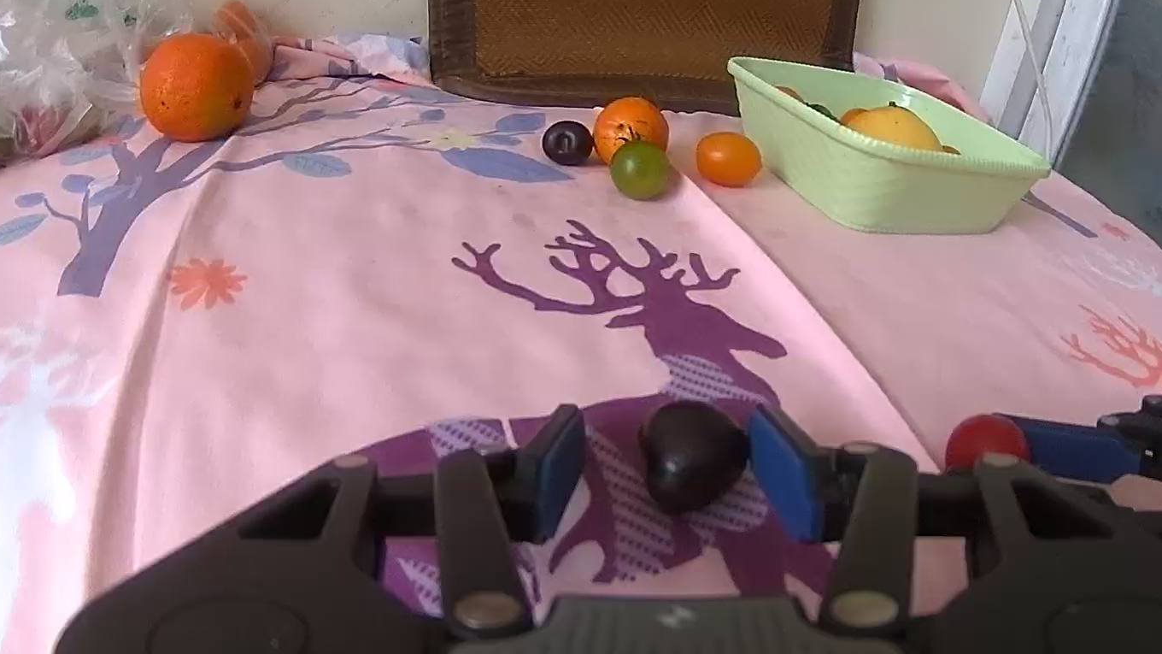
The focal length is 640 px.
Suppose the green tomato at (642, 171) and the bigger orange at (196, 78) swapped spots. In the image, which side of the bigger orange at (196, 78) would the green tomato at (642, 171) then be on: right or left?
a. left b. right
-> a. left
To put the pink cloth at (382, 271) dead centre, is aiming the camera a bit more to the left the correct fix?
a. no b. yes
-> b. yes
